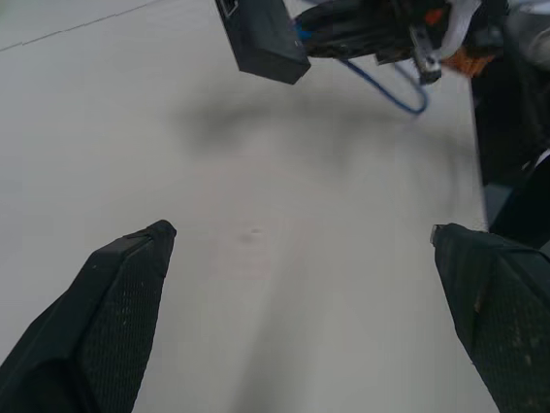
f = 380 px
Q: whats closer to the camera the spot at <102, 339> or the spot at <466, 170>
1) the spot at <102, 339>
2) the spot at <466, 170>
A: 1
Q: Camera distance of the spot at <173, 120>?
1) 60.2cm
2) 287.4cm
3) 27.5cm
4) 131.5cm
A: 3
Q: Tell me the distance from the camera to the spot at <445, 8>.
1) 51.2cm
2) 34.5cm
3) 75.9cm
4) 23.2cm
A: 4
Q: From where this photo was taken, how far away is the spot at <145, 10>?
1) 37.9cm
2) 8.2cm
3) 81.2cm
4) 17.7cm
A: 1
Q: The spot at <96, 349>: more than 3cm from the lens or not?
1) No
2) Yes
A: 2
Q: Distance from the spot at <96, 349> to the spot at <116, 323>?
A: 0.7cm.
